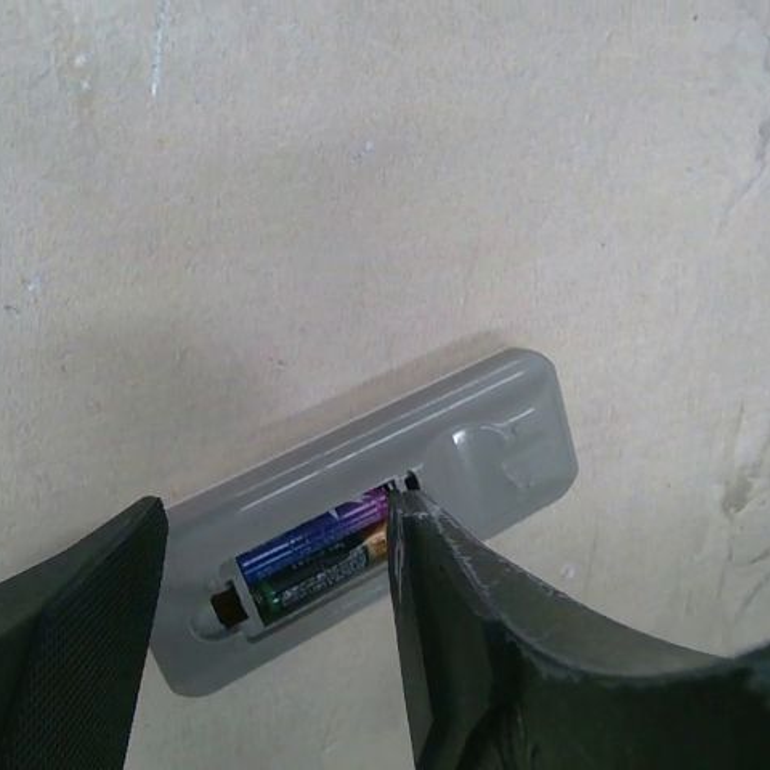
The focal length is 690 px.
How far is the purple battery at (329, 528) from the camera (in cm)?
17.7
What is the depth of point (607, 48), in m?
0.206
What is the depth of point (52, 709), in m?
0.083
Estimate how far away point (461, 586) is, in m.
0.097
